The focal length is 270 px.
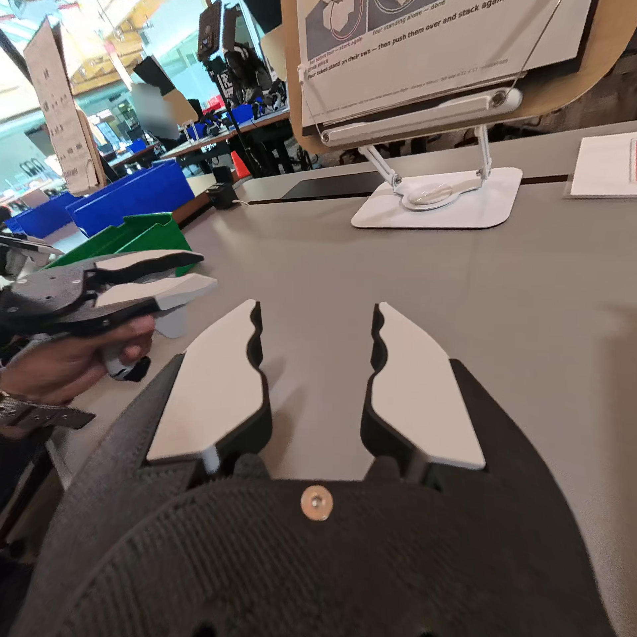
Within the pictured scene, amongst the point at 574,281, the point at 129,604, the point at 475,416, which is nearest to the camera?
the point at 129,604

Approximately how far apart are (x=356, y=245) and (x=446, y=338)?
0.708 ft

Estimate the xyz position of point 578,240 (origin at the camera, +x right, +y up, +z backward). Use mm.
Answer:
(273, 82, -280)

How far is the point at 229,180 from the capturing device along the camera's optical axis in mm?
723

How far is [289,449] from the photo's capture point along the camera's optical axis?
0.227m

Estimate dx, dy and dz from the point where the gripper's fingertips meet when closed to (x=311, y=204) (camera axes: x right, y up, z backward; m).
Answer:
(-0.014, 0.236, -0.425)

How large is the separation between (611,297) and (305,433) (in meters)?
0.286

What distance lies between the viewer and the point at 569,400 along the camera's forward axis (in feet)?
0.613

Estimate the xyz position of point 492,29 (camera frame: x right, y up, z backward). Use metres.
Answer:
(0.148, 0.247, -0.228)

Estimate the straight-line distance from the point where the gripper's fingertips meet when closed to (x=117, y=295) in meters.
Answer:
0.176

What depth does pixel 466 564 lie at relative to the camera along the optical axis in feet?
0.142

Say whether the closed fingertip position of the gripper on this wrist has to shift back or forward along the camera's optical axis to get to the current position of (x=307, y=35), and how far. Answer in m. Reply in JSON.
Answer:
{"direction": "forward", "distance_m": 0.180}

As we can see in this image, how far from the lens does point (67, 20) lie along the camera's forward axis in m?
4.309

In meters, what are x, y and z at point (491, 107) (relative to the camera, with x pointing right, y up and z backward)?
(0.155, 0.190, -0.240)

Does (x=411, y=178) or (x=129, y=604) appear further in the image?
(x=411, y=178)

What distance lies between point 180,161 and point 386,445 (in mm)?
3566

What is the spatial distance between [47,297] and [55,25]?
1.193 metres

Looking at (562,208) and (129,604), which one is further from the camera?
(562,208)

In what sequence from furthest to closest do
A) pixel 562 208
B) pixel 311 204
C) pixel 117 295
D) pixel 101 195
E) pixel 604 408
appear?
pixel 101 195
pixel 311 204
pixel 562 208
pixel 117 295
pixel 604 408

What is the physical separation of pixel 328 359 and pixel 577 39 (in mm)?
325

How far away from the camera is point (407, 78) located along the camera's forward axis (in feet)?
0.904

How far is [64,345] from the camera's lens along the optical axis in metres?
0.215

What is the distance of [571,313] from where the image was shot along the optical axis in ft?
0.752

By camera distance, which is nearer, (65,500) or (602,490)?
(65,500)

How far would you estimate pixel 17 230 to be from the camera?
45.39 inches

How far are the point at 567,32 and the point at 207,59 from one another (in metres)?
2.152

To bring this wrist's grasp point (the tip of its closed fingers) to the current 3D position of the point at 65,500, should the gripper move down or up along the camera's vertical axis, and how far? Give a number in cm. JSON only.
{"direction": "down", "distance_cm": 4.3}
